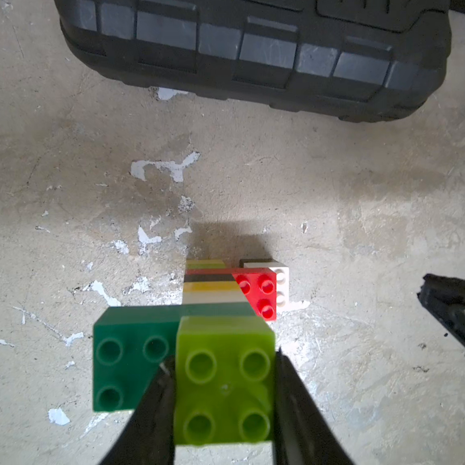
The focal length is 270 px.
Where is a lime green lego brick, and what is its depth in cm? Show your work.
Pixel: (224, 405)
Opposite edges: (176, 379), (273, 381)
Span in the image = √((273 − 176)² + (381 − 379)²) = 97 px
True span ≈ 2.9 cm
Depth = focal length × true span ÷ span in the image = 270 × 2.9 ÷ 97 = 8.1 cm
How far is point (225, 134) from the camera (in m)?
0.247
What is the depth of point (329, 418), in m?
0.253
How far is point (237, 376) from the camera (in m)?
0.082
